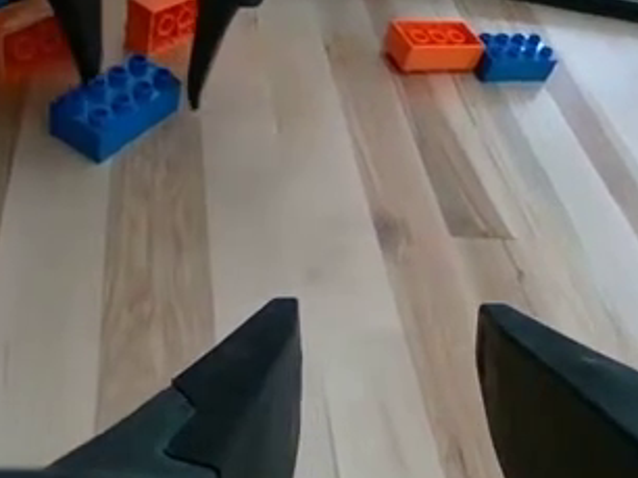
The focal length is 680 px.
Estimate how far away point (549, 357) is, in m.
0.08
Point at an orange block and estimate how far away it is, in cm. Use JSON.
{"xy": [434, 44], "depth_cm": 46.8}
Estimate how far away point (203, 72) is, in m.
0.34
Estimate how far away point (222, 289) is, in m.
0.30
